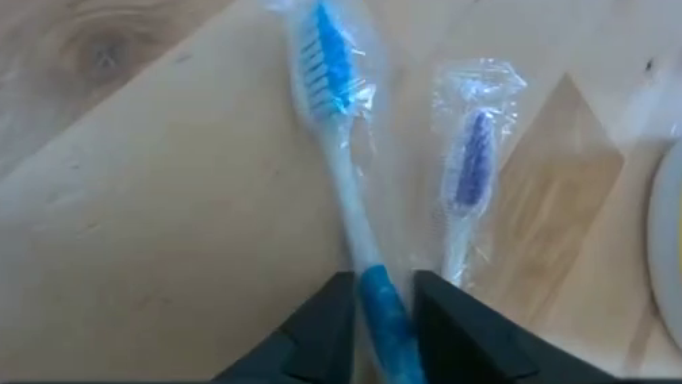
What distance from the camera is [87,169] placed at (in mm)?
87

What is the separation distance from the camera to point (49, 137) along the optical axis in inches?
3.34

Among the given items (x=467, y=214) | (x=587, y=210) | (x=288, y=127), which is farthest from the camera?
(x=587, y=210)

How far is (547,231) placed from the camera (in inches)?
5.77

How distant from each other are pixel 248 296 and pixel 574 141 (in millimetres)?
129

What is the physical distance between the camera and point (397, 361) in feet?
0.344

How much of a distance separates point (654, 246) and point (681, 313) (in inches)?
1.03

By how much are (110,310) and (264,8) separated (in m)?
0.077

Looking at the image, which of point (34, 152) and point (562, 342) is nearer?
point (34, 152)

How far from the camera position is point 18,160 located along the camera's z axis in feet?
0.270

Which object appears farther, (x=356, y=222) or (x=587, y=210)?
(x=587, y=210)

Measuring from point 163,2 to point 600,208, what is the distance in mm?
158

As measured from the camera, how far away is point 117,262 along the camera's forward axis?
8.8cm

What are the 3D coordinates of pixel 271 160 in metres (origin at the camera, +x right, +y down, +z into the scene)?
(-0.017, -0.007, 0.105)

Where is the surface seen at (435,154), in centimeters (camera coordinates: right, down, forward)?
(2.7, -1.1, 12.8)

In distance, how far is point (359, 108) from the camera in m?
0.118

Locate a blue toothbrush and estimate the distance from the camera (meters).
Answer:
[347,175], 0.110 meters

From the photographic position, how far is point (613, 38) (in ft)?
0.581
